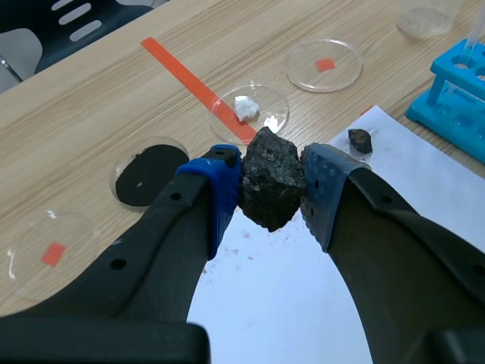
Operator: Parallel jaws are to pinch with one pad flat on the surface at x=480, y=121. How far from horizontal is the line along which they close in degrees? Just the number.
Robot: 87
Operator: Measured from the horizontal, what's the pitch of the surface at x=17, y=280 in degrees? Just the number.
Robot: 0
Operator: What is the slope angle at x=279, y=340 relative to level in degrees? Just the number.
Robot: 0
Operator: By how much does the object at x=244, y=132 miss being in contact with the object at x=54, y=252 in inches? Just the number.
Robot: 8
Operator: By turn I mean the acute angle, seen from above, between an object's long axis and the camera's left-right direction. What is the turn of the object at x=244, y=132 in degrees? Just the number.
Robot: 53
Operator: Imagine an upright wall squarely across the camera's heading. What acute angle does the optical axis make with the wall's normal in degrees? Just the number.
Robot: 57
